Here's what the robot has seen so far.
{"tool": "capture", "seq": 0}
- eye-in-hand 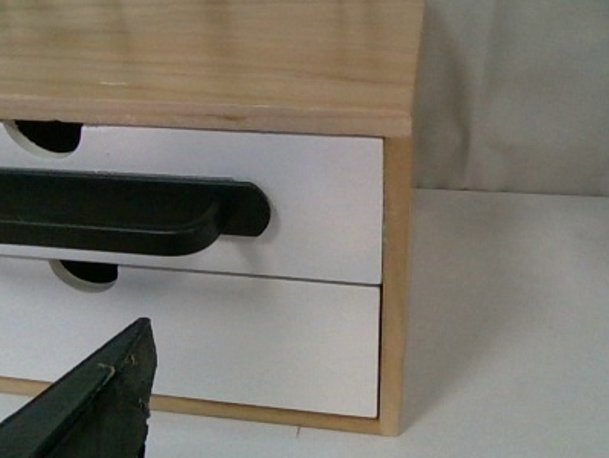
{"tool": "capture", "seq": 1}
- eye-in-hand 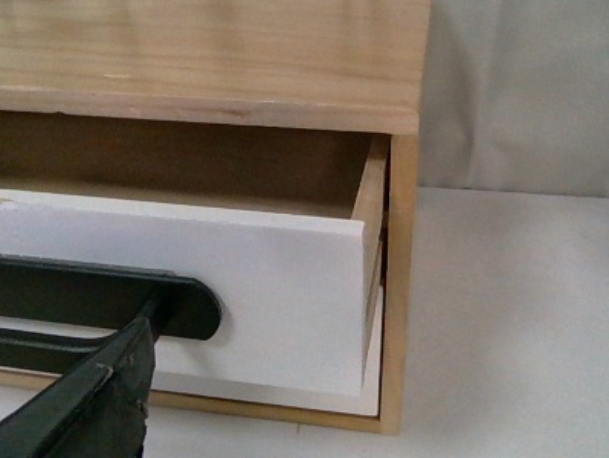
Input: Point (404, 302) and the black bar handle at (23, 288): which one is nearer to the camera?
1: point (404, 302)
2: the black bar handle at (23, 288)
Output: 2
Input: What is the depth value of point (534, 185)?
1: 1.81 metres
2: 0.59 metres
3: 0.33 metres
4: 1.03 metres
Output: 2
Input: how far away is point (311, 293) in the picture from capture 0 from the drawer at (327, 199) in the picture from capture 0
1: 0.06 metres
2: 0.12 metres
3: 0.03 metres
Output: 1
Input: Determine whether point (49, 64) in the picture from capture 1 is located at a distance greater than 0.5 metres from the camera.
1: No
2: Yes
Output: 1
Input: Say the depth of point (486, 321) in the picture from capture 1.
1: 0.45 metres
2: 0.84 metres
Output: 1
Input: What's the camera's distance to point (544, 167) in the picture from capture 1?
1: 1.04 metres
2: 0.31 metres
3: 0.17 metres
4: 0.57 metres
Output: 4
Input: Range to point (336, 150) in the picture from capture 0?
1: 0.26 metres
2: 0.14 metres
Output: 1
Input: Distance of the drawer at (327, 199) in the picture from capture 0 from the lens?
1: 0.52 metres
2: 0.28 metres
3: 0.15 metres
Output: 2
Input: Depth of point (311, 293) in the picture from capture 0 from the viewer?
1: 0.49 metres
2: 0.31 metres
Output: 2
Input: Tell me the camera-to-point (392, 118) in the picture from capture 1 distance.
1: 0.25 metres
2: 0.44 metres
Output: 1
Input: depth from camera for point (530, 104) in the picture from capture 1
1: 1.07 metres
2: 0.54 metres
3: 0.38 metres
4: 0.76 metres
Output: 2
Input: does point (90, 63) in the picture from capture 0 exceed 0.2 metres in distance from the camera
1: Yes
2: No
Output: 1
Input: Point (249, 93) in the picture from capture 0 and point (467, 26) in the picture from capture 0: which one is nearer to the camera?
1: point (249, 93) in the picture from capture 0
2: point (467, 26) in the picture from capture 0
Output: 1
